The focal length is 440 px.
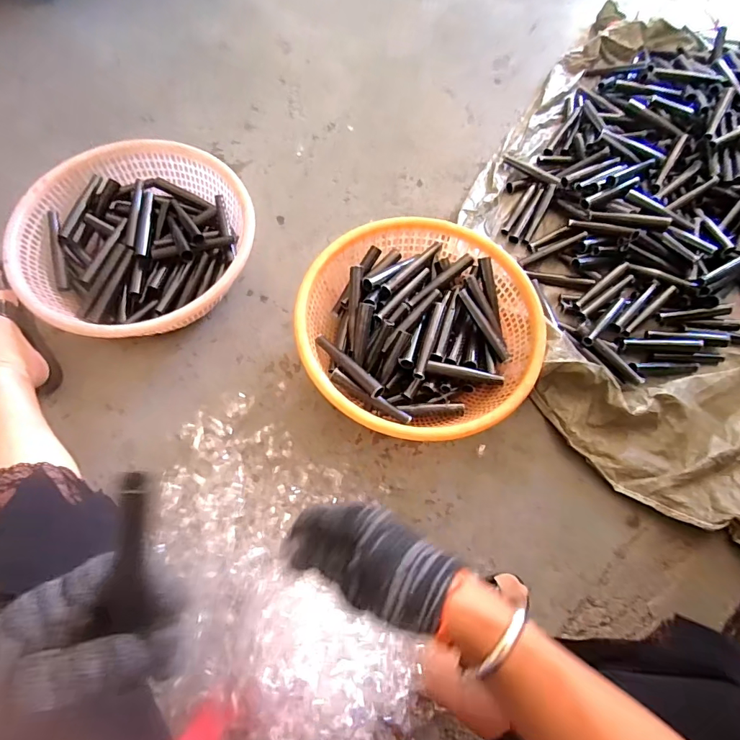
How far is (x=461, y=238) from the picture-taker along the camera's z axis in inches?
32.09

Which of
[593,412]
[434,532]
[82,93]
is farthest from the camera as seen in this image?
[82,93]

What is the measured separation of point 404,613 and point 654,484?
0.656 meters

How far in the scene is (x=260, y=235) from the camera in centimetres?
91.3

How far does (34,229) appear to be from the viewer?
2.540 ft

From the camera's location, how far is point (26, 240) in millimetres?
758

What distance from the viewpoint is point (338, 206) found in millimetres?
959

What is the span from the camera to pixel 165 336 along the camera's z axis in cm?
82.3

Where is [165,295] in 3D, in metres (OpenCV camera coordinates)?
(-0.364, -0.133, 0.787)

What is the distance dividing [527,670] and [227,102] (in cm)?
121.0

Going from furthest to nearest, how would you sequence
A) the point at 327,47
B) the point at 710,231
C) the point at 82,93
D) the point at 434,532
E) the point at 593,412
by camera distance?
the point at 327,47 → the point at 82,93 → the point at 710,231 → the point at 593,412 → the point at 434,532

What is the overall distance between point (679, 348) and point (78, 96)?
142.1 centimetres

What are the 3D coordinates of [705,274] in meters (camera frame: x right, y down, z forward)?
(0.644, -0.183, 0.847)

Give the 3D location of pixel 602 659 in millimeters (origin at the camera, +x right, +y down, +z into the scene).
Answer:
(204, 253, 386)

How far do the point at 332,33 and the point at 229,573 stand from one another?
1.302m

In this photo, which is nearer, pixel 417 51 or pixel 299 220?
pixel 299 220

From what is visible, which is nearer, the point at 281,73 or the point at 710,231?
the point at 710,231

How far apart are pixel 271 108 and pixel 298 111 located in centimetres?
6.6

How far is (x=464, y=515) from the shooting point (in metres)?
0.730

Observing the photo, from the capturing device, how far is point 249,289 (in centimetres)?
86.7

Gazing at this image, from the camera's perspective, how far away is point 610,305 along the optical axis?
0.848 m

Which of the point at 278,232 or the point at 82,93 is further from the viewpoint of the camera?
the point at 82,93

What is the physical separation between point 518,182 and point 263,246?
574 mm
